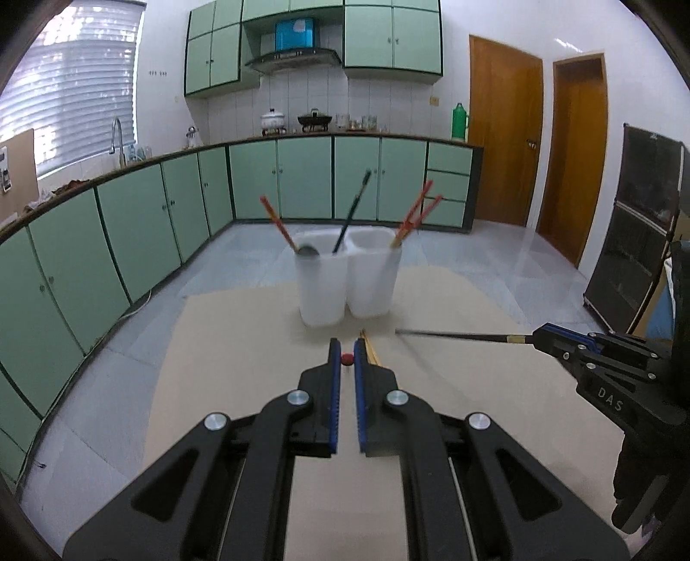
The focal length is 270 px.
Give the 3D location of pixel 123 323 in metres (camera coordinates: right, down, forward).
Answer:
(-1.247, 0.224, 1.078)

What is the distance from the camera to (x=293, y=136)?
73.45 inches

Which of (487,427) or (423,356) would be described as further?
(423,356)

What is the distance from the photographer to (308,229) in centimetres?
214.0

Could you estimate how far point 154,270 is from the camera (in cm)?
129.0

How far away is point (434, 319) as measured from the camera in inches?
16.13

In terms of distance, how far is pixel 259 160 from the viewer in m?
1.995

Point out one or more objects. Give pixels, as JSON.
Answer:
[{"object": "red-handled spoon", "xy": [283, 229]}, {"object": "black utensil", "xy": [351, 211]}, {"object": "black chopstick", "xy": [457, 335]}, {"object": "dark cabinet", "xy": [633, 245]}]

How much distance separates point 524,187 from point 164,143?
3.644 m

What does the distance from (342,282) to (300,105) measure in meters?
2.560

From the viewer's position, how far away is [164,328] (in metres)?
1.085

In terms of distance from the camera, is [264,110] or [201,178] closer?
[201,178]

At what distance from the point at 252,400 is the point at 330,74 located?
2.742 metres

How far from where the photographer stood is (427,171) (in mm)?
1900

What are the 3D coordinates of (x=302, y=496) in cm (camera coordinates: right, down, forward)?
(-4.1, 19.9, 18.6)

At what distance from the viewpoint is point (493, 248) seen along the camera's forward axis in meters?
1.923

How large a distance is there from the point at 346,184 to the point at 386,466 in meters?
2.080
